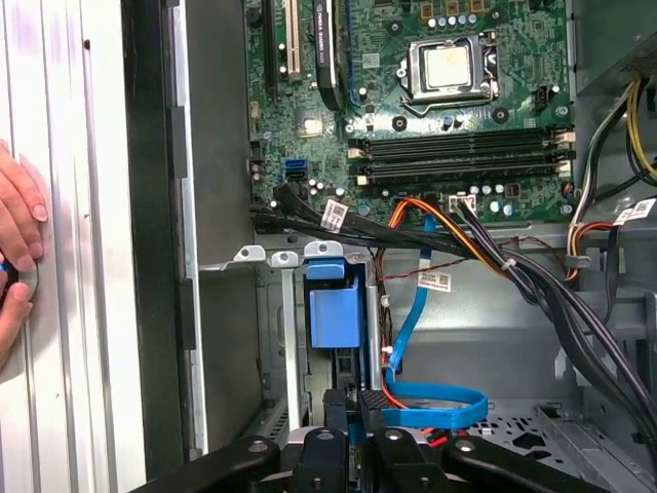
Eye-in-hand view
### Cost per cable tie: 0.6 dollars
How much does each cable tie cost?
0.6 dollars

### I'm wondering how far the blue carrier at [334, 306] is from the point at [128, 461]. (Unit: cm) Roughly is fine.
32 centimetres

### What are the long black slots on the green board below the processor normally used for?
They hold the computer's memory modules.

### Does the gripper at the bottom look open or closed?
Mostly closed

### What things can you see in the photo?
Computer case, green circuit board, cables, gripper, someone's fingers

### distance camera the point at [169, 140]
(Unit: cm) Roughly is fine.
18 centimetres

